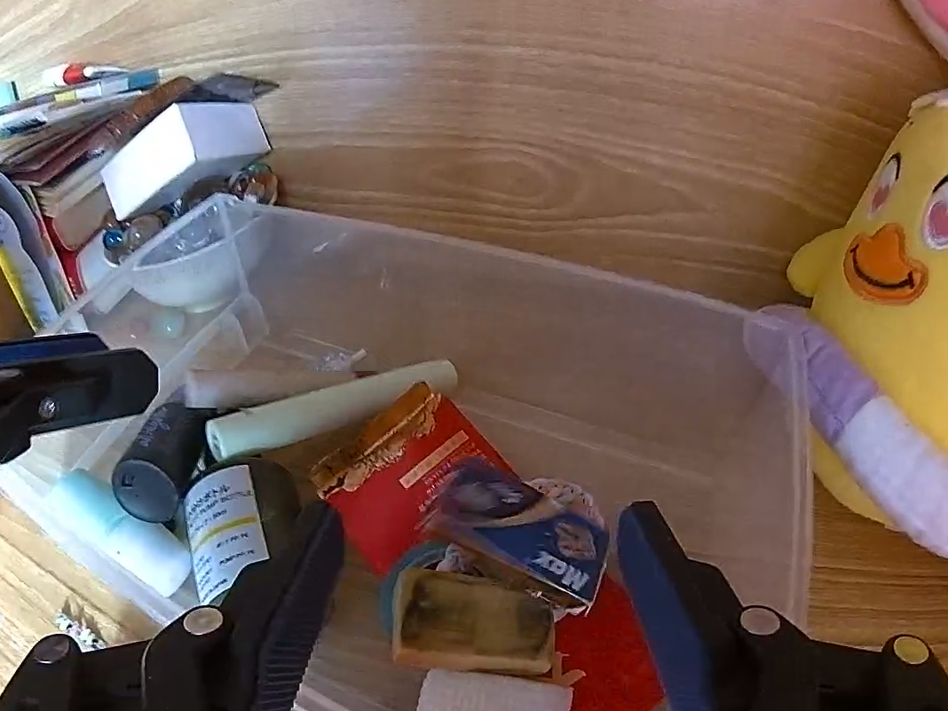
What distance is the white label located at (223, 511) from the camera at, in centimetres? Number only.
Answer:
14.9
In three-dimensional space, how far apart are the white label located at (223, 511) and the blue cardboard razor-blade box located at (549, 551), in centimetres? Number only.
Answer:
9.6
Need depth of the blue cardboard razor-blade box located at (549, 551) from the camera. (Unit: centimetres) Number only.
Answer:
13.8
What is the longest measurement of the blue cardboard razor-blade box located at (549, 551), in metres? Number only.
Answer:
0.049
